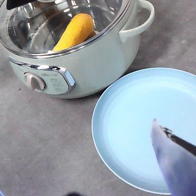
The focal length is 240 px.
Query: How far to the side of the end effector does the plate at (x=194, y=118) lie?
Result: From here, 18.8 cm right.
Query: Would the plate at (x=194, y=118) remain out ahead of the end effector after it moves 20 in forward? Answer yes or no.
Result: No
